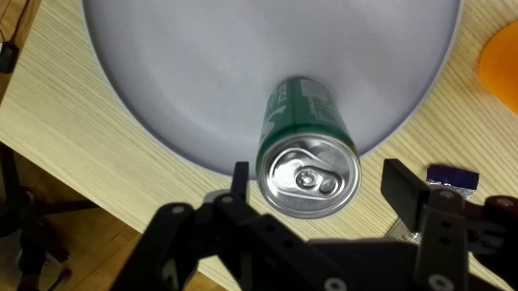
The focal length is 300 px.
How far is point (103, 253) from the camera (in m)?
1.471
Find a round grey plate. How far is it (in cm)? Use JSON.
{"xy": [194, 72], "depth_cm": 24.2}
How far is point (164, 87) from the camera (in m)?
0.249
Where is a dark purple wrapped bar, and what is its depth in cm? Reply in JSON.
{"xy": [452, 178], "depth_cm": 25.1}
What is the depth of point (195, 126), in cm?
26.2
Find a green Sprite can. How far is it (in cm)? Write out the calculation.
Location: (304, 109)
Edge pixels: (256, 172), (346, 130)
Size in the image = √((346 − 256)² + (172 − 130)²) = 99 px
True size ≈ 5.0 cm
Depth = focal length × true size ÷ size in the image = 300 × 5.0 ÷ 99 = 15.2 cm
